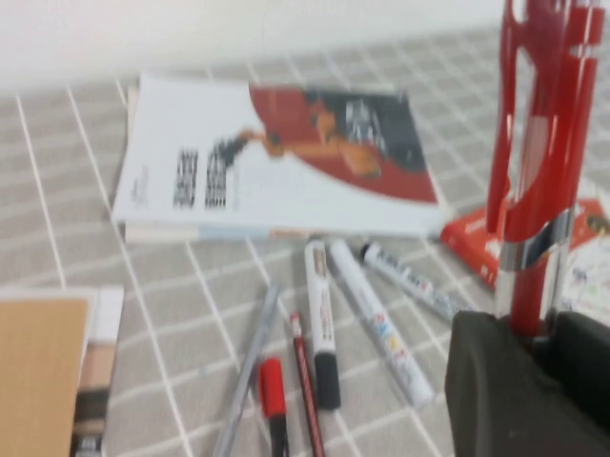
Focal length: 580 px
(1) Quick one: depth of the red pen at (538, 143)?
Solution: 3.9 inches
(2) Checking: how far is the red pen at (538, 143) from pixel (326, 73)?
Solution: 23.3 inches
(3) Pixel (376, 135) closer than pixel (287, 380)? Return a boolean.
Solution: false
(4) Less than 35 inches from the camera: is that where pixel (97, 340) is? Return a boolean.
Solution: true
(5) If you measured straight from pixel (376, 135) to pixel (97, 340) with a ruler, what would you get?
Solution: 13.5 inches
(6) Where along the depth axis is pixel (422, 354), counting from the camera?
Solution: 16.7 inches
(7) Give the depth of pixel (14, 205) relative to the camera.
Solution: 19.0 inches
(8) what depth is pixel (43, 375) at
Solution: 14.5 inches
